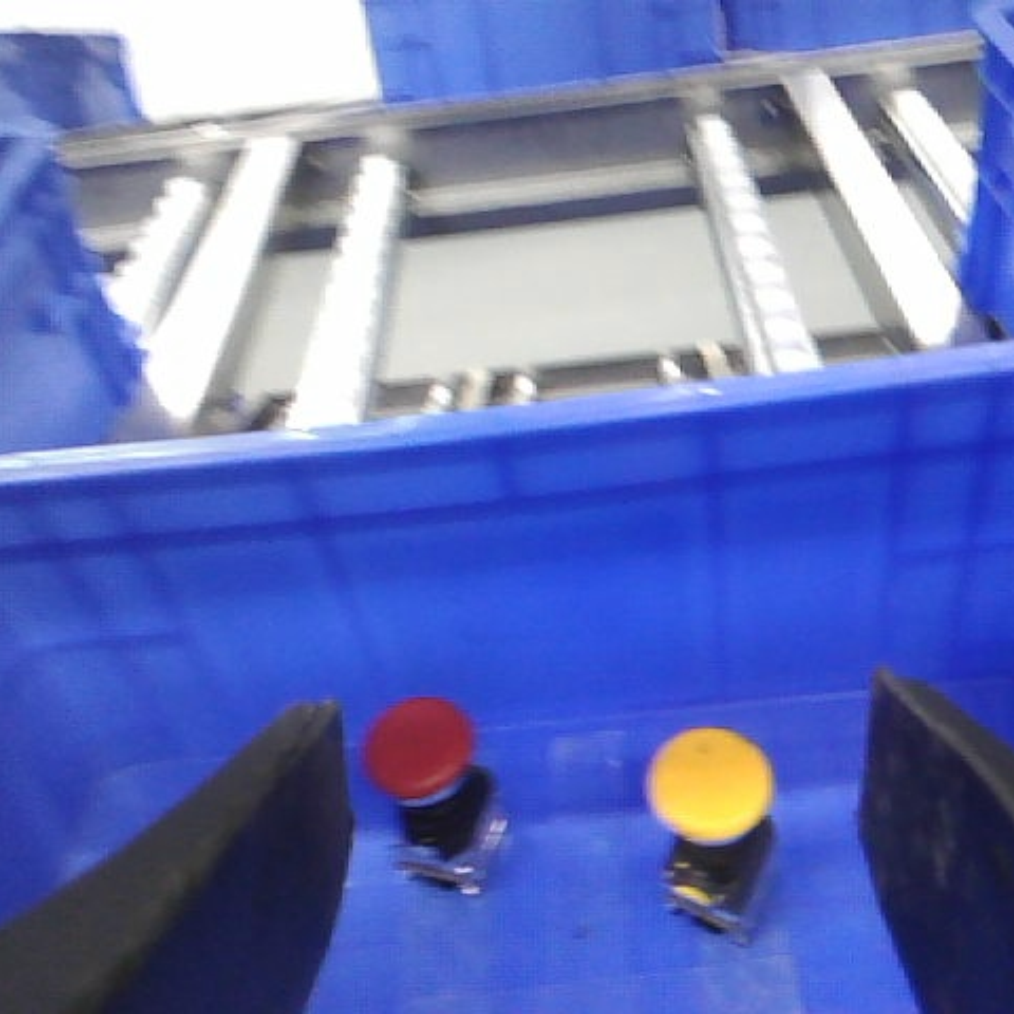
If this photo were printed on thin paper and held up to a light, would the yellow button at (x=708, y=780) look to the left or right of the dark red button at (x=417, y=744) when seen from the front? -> Right
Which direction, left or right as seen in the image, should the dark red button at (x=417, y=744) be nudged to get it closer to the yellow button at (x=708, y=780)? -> Right
